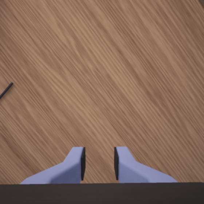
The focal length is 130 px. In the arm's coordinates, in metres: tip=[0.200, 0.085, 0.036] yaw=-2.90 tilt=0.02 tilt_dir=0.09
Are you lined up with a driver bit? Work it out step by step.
Driver bit: pixel (6, 90)
Spot straight below the gripper: (101, 125)
Error right in the image ≈ -0.146 m
Error up in the image ≈ 0.056 m
Image right, in the arm's axes = (cos(yaw), sin(yaw)) = (cos(-2.90), sin(-2.90)) = (-0.971, -0.239)
Image up, in the arm's axes = (-sin(yaw), cos(yaw)) = (0.239, -0.971)
Move = error right * image right + error up * image up = -0.146 * (-0.971, -0.239) + 0.056 * (0.239, -0.971) = (0.155, -0.019) m
New position = tip + move = (0.200, 0.085) + (0.155, -0.019) = (0.355, 0.066) m
Distance to move = sqrt(0.155^2 + (-0.019)^2) = 0.156 m
Lined up (within 0.02 m)? 0.156 >= 0.02, so no
